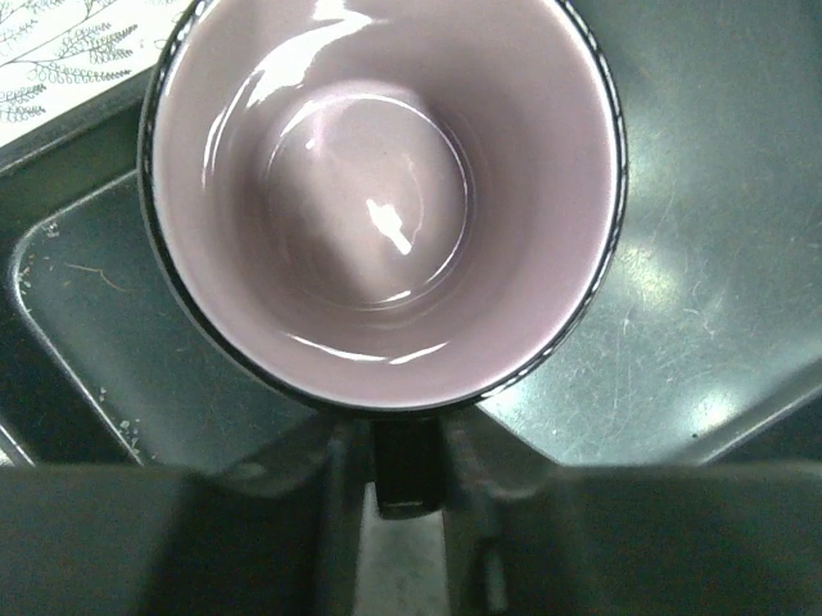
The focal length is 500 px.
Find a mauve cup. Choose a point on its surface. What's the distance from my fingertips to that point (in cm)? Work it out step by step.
Where the fingertips would meet: at (401, 377), depth ≈ 14.9 cm
Mauve cup: at (383, 180), depth ≈ 13.5 cm
Ahead = object depth - fingertip depth = 13.5 - 14.9 = -1.4 cm
Right of the fingertips ≈ -0.5 cm
Down from the fingertips ≈ -5.5 cm
Distance = √(ahead² + right² + down²) = √((-1.4)² + (-0.5)² + (-5.5)²) = 5.7 cm
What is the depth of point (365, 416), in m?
0.101
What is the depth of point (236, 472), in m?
0.076
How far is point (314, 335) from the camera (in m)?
0.116
